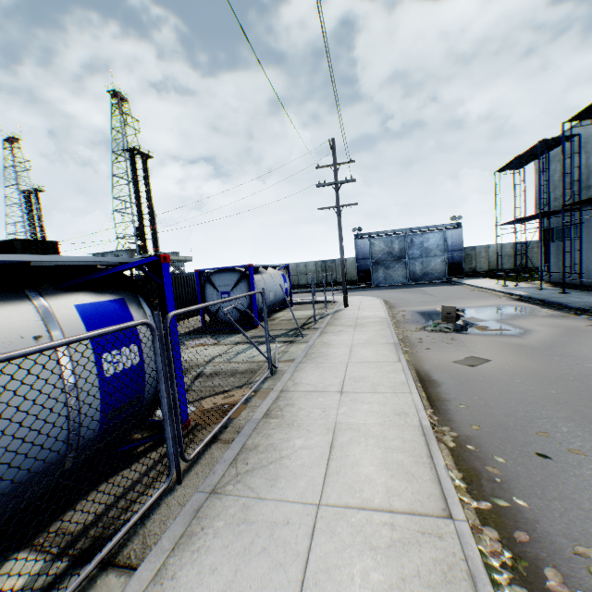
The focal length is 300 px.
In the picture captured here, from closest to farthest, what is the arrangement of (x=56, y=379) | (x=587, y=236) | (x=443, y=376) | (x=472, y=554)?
(x=472, y=554), (x=56, y=379), (x=443, y=376), (x=587, y=236)

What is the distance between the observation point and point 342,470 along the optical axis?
3.77m

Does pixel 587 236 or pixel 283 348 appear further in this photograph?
pixel 587 236

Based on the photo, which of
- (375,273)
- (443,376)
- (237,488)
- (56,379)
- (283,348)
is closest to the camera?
(56,379)

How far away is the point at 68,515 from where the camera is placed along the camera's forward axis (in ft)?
11.2

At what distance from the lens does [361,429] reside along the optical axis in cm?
466

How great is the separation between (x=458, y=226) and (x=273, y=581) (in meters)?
36.6

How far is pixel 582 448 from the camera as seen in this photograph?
13.4 feet

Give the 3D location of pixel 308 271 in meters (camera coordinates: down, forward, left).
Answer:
(-3.06, 36.94, -1.56)

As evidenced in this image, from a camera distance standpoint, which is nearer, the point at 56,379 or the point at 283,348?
the point at 56,379

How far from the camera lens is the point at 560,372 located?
660cm

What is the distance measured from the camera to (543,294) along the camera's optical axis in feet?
53.8

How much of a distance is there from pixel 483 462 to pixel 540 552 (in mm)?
1265

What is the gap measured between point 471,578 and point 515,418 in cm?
342

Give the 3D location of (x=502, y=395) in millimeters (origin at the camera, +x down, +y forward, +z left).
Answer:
(1938, 5770, -4030)

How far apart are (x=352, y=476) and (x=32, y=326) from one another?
13.0 feet

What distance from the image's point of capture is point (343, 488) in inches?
136

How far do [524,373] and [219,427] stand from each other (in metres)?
6.72

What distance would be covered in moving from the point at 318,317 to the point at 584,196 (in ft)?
59.8

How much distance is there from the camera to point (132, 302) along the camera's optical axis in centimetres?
441

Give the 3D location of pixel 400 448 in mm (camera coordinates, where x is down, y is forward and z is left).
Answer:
(2114, 4113, -1446)

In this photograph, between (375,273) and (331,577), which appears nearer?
(331,577)

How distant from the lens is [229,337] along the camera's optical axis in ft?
40.9
